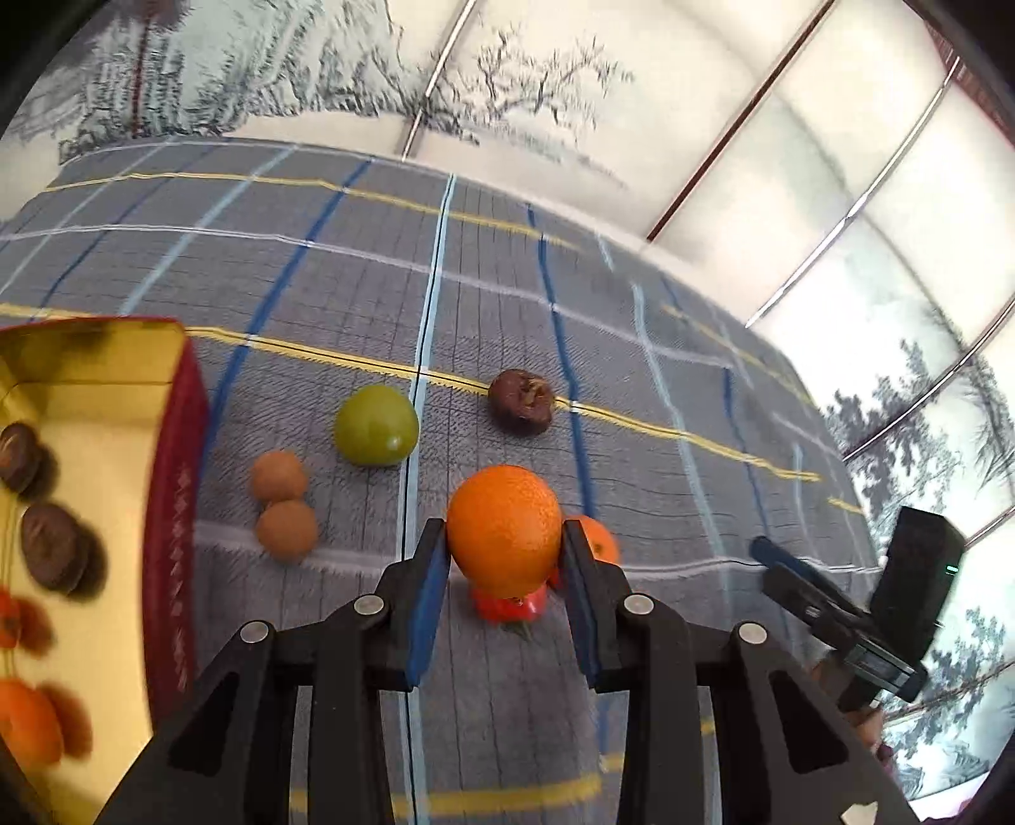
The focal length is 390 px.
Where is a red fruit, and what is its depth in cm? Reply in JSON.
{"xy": [526, 608], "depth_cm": 14.9}
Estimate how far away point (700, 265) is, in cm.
74.7
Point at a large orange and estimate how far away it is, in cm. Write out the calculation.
Position in the image: (502, 514)
Opposite edges: (504, 465), (504, 598)
Span in pixels = 598 − 465 = 133 px
True span ≈ 3.9 cm
Distance from the camera = focal length × true span / span in pixels = 390 × 3.9 / 133 = 11.4 cm
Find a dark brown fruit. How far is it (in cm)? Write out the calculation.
Position in the image: (519, 396)
Opposite edges: (521, 369), (521, 435)
Span in pixels = 435 − 369 = 66 px
True span ≈ 3.8 cm
Distance from the camera = focal length × true span / span in pixels = 390 × 3.8 / 66 = 22.5 cm
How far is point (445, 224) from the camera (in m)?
0.328
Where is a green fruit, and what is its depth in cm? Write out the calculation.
Position in the image: (375, 425)
Opposite edges: (375, 384), (375, 465)
Span in pixels = 465 − 384 = 81 px
True span ≈ 3.5 cm
Distance from the camera = focal length × true span / span in pixels = 390 × 3.5 / 81 = 16.9 cm
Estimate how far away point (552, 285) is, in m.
0.338
